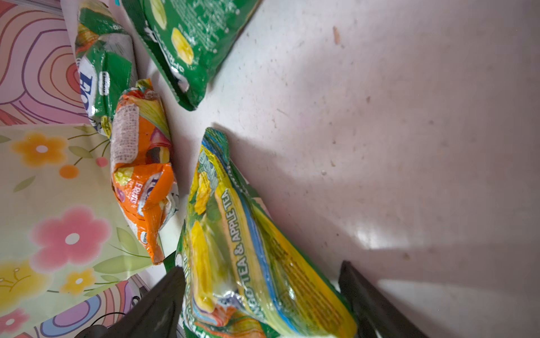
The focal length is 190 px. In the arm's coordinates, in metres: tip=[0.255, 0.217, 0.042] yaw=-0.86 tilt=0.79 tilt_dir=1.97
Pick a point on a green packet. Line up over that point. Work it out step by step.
Green packet: at (104, 44)
Spot straight below the gripper: (256, 276)
Gap right in the image ≈ -0.185 m
Gap up in the image ≈ 0.134 m
Image right, in the arm's axes = (cos(yaw), sin(yaw)) = (cos(-0.86), sin(-0.86)) = (0.652, -0.758)
Image up, in the arm's axes = (-sin(yaw), cos(yaw)) = (0.758, 0.652)
Move = gap right * image right + gap up * image up = -0.185 * (0.652, -0.758) + 0.134 * (0.758, 0.652) = (-0.019, 0.228) m
Target = tip + move = (0.255, 0.217) + (-0.019, 0.228) = (0.236, 0.445) m
Distance to move = sqrt((-0.019)^2 + 0.228^2) = 0.229 m
Lined up before moving (within 0.02 m)? 0.229 >= 0.02, so no
